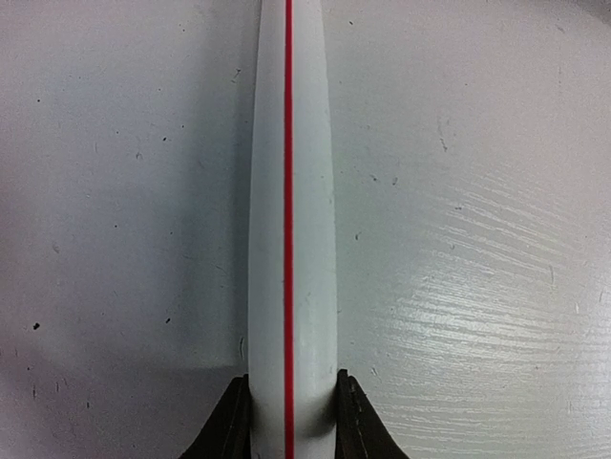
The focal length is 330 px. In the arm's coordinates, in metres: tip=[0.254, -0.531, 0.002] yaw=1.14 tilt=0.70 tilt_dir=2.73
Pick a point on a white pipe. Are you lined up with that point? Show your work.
White pipe: pixel (312, 346)
Spot straight below the gripper: (298, 386)
Gap right in the image ≈ 0.004 m
Gap up in the image ≈ 0.014 m
Image right, in the arm's axes = (cos(yaw), sin(yaw)) = (cos(1.14), sin(1.14)) = (0.418, 0.909)
Image up, in the arm's axes = (-sin(yaw), cos(yaw)) = (-0.909, 0.418)
Move = gap right × image right + gap up × image up = 0.004 × (0.418, 0.909) + 0.014 × (-0.909, 0.418) = (-0.011, 0.009) m
Goal = tip + move = (0.254, -0.531) + (-0.011, 0.009) = (0.243, -0.522) m
Distance to move = √((-0.011)² + 0.009²) = 0.014 m
Lined up (within 0.02 m)? 0.014 < 0.02, so yes
